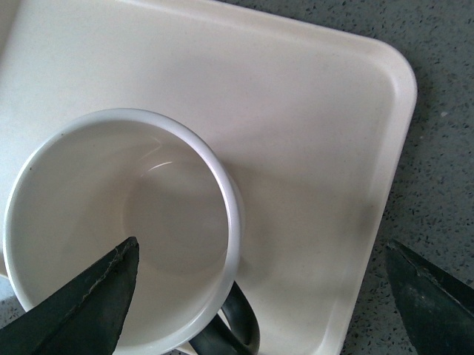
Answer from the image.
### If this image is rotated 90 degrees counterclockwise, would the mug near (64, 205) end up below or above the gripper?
Below

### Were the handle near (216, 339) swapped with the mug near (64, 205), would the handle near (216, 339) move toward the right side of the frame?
No

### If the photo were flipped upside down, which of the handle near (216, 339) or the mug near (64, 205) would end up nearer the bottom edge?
The mug

